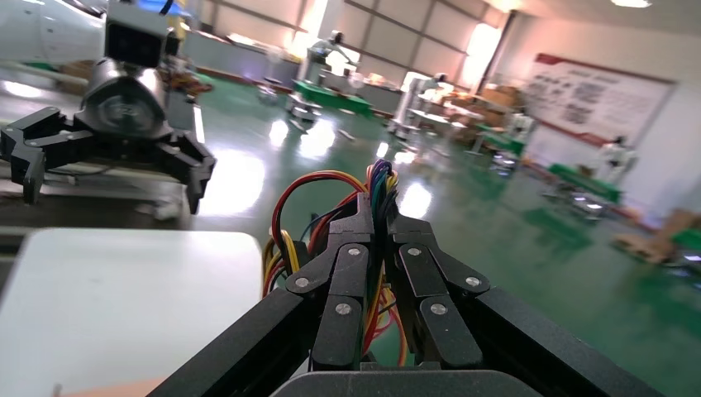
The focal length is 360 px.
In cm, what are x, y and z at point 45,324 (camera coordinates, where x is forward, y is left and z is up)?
(60.0, 51.7, -20.5)

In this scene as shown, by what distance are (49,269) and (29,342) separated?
18.7 cm

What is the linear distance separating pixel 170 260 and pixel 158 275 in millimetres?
61

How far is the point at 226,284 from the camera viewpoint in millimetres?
829

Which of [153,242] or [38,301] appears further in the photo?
[153,242]

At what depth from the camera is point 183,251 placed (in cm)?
88.0

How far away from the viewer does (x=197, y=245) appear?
36.18 inches

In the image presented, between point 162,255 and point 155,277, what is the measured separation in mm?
79

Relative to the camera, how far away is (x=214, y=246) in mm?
936

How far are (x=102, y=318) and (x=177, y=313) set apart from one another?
12.3 centimetres

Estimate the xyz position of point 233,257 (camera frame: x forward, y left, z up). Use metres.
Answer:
(0.921, 0.305, -0.141)

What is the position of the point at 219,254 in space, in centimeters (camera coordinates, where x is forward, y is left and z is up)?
(91.7, 34.0, -13.2)

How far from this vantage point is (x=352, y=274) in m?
0.103

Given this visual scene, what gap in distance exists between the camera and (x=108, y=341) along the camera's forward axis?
2.000 ft

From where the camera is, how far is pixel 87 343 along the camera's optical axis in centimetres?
59.4

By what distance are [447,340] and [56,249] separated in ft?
3.071

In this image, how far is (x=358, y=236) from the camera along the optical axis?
126 mm

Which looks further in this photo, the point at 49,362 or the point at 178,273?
the point at 178,273

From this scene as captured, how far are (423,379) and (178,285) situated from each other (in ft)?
2.710

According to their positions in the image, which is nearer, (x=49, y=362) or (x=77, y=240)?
(x=49, y=362)

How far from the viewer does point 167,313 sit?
0.702 meters
